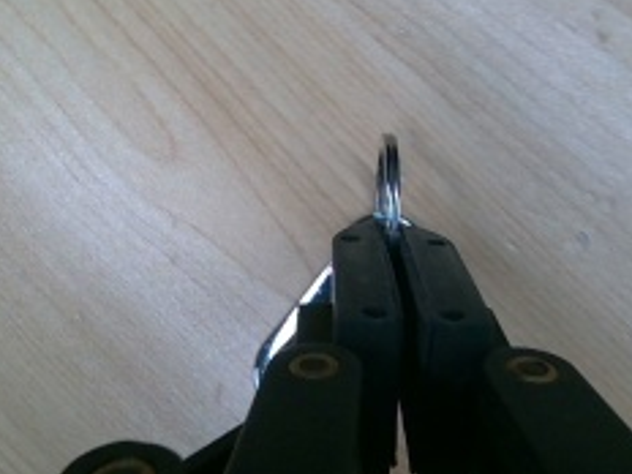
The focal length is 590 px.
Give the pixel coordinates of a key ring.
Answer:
[388, 178]

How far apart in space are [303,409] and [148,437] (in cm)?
7.7

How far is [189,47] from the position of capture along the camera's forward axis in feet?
0.424

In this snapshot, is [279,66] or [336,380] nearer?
[336,380]

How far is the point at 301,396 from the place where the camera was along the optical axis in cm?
6.7

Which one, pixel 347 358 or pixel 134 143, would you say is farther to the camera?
pixel 134 143

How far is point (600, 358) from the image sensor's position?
0.118m

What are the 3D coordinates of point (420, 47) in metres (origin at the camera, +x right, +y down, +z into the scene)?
(0.022, -0.039, 0.123)

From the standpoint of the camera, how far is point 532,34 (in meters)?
0.121

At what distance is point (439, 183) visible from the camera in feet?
0.402

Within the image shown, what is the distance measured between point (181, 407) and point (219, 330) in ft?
0.061

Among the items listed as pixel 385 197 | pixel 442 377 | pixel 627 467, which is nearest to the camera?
pixel 627 467

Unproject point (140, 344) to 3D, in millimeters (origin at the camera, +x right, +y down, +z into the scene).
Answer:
(-38, 23, 130)

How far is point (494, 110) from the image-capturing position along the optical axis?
121 mm

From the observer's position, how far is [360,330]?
78mm

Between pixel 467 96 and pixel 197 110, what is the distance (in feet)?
0.187

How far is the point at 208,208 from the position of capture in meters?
0.128

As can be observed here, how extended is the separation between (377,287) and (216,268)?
0.052 metres
